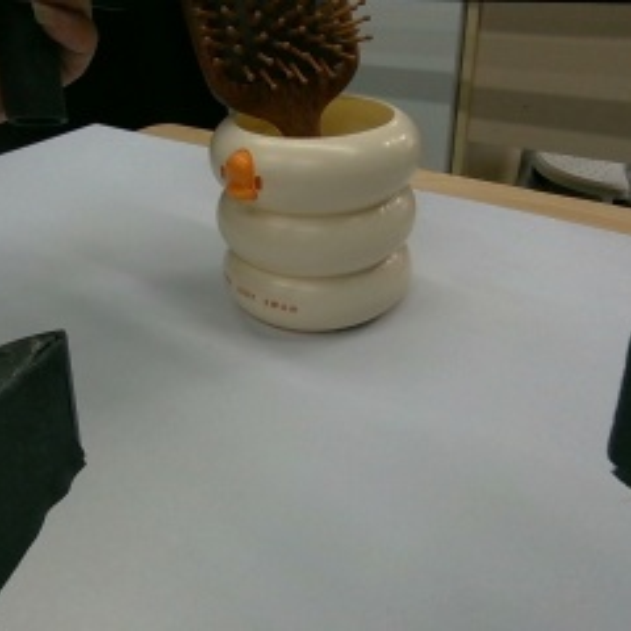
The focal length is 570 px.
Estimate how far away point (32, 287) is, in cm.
34.9
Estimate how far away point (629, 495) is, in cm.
20.5
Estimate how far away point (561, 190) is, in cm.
185.3
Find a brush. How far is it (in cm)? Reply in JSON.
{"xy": [282, 61], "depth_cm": 26.5}
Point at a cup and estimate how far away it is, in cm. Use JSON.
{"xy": [314, 219], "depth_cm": 26.0}
